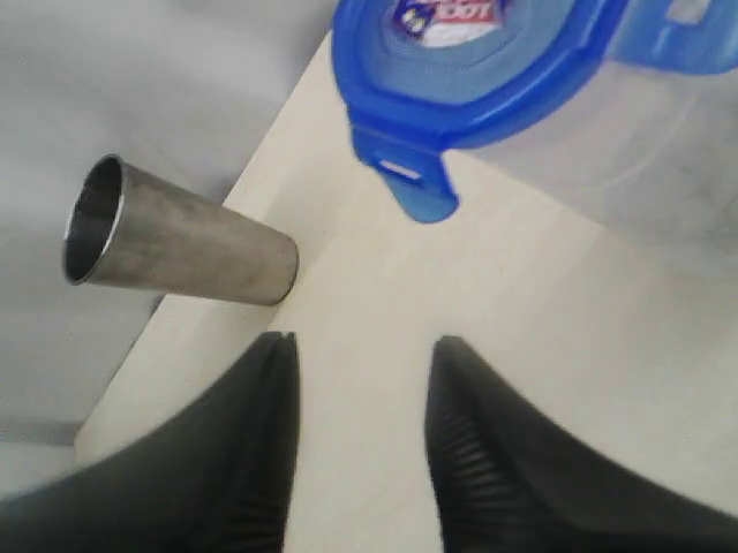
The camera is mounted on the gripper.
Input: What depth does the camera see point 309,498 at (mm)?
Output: 375 millimetres.
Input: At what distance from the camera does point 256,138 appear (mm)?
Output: 537 millimetres.
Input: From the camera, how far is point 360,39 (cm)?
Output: 14.9 centimetres.
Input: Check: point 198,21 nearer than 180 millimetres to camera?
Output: No.
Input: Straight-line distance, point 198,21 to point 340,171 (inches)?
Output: 6.5 inches.
